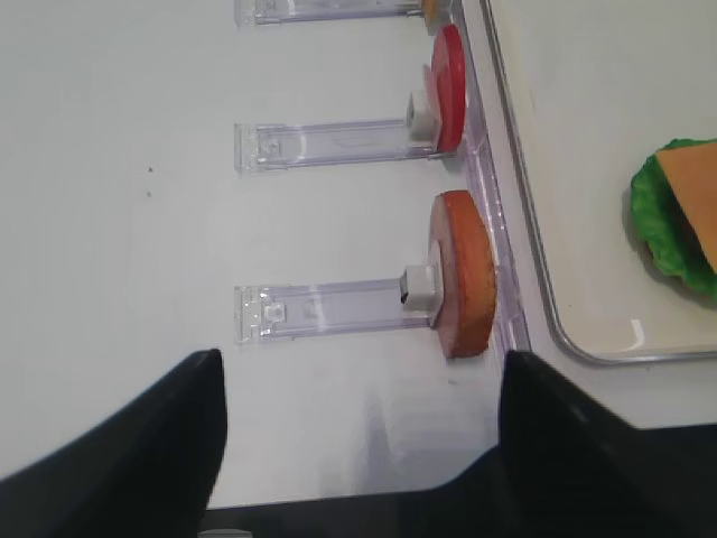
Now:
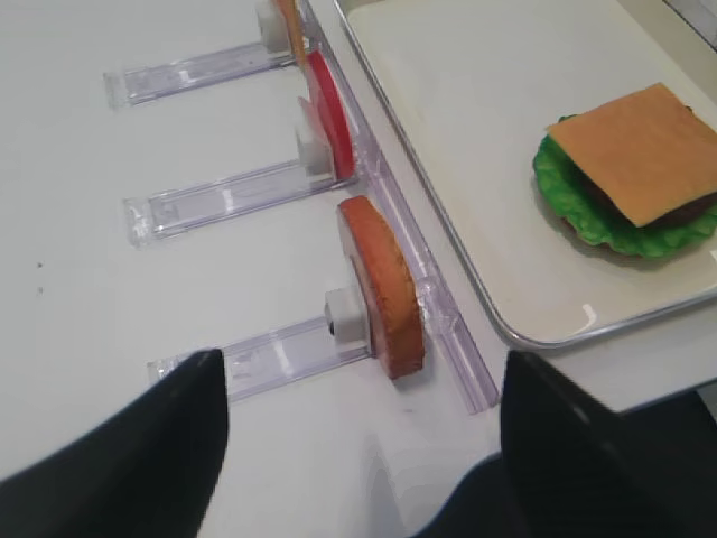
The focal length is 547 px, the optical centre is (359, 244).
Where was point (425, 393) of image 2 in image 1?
[472, 371]
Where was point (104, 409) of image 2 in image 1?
[195, 314]
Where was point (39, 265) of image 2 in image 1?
[150, 169]
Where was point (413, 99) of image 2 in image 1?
[528, 80]
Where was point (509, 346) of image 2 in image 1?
[559, 349]
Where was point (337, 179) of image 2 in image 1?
[437, 150]
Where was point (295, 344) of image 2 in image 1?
[362, 299]
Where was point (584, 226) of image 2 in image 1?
[662, 255]
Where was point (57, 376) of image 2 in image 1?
[159, 274]
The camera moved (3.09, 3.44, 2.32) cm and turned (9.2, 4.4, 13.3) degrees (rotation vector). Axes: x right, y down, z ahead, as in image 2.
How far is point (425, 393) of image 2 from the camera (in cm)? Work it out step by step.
Same point in image 1: (472, 371)
Lens distortion: small
Without the rotation = (472, 371) rotated by (-9.2, -4.4, -13.3) degrees = (471, 438)
Disparity in x = 471 - 425 = 46 px
Pixels from centre = 471 - 359 = 112 px
Depth = (focal length * move right - pixels from centre * move ahead) / disparity = (547 * 3.09 - 112 * 2.32) / 46 = (1690.23 - 259.84) / 46 = 1430.39 / 46 = 31.1 cm
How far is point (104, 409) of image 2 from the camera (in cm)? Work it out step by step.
Same point in image 1: (195, 314)
Lens distortion: small
Without the rotation = (195, 314) rotated by (-9.2, -4.4, -13.3) degrees = (173, 452)
Disparity in x = 173 - 104 = 69 px
Pixels from centre = 173 - 359 = -186 px
Depth = (focal length * move right - pixels from centre * move ahead) / disparity = (547 * 3.09 - (-186) * 2.32) / 69 = (1690.23 - (-431.52)) / 69 = 2121.75 / 69 = 30.8 cm
